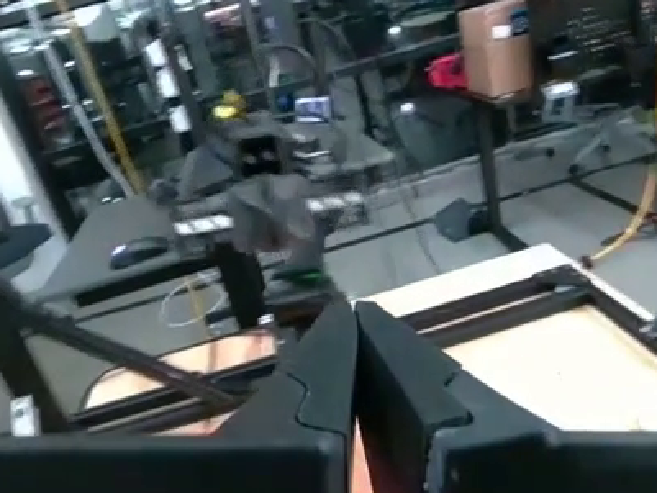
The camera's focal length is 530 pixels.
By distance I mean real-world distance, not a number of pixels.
Could you work out the distance between pixel <412, 388> and pixel <584, 307>? A rough figure will do.
Approximately 74 centimetres
Any idea how far pixel <367, 397> is from pixel <369, 334>? A rough figure will do.
Approximately 1 centimetre
How much distance separates the camera from pixel <387, 418>? A rough figure will do.
Approximately 8 centimetres
Checking: how far is pixel <584, 307> from my camera right now? A rough figure will do.
Approximately 72 centimetres
i need the depth for pixel <369, 334>
A rough figure will do.
Approximately 9 centimetres
Is the camera more than 550 centimetres away from pixel <430, 117>? Reply YES or NO.
NO
i need the depth for pixel <367, 397>
A rough figure will do.
Approximately 9 centimetres
What's the range from the camera to pixel <554, 100>? A rough figure will do.
Approximately 220 centimetres
